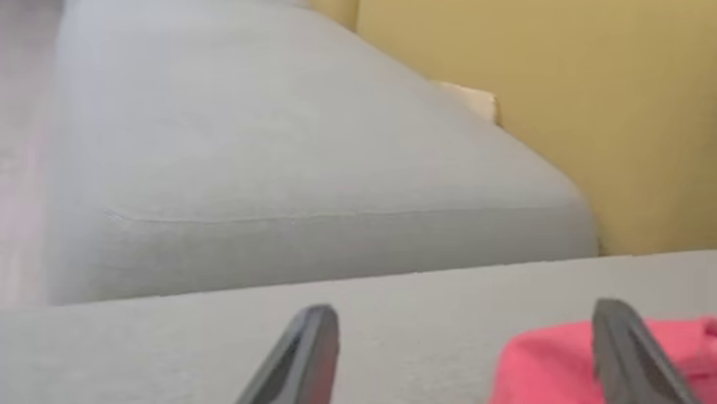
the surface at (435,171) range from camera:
70.4 cm
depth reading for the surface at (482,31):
108.9 cm
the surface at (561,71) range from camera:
88.7 cm
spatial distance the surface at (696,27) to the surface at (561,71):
22.6 cm
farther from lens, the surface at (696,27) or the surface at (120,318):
the surface at (696,27)
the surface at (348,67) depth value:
105.1 cm
